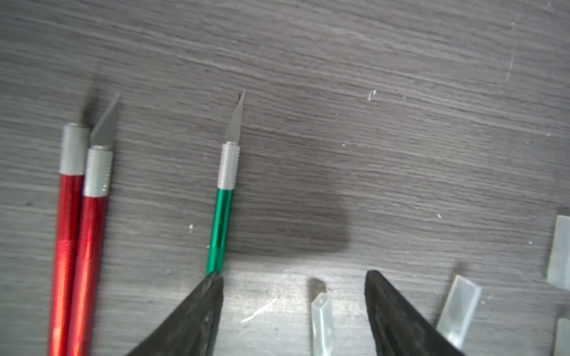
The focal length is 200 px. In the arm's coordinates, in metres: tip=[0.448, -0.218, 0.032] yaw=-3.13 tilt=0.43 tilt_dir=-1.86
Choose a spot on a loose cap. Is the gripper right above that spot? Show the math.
Loose cap: at (322, 317)
Going straight down, the gripper lands at: (287, 271)
Offset right in the picture ≈ 0.017 m
Offset up in the picture ≈ -0.020 m
Picture right, in the arm's axes = (cos(yaw), sin(yaw)) = (cos(-3.13), sin(-3.13)) = (-1.000, -0.012)
Picture up, in the arm's axes = (-sin(yaw), cos(yaw)) = (0.012, -1.000)
Move = offset right × picture right + offset up × picture up = 0.017 × (-1.000, -0.012) + (-0.020) × (0.012, -1.000) = (-0.017, 0.020) m
Target = tip + move = (0.448, -0.218) + (-0.017, 0.020) = (0.431, -0.198) m
Length of the move = √((-0.017)² + 0.020²) = 0.026 m
Lined up (within 0.02 m)? 0.026 ≥ 0.02, so no
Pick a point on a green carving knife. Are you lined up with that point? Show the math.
Green carving knife: at (220, 227)
Going straight down, the gripper lands at: (287, 271)
Offset right in the picture ≈ -0.034 m
Offset up in the picture ≈ 0.025 m
Picture right, in the arm's axes = (cos(yaw), sin(yaw)) = (cos(-3.13), sin(-3.13)) = (-1.000, -0.012)
Picture up, in the arm's axes = (-sin(yaw), cos(yaw)) = (0.012, -1.000)
Move = offset right × picture right + offset up × picture up = -0.034 × (-1.000, -0.012) + 0.025 × (0.012, -1.000) = (0.034, -0.025) m
Target = tip + move = (0.448, -0.218) + (0.034, -0.025) = (0.482, -0.243) m
Length of the move = √(0.034² + (-0.025)²) = 0.042 m
Lined up (within 0.02 m)? 0.042 ≥ 0.02, so no
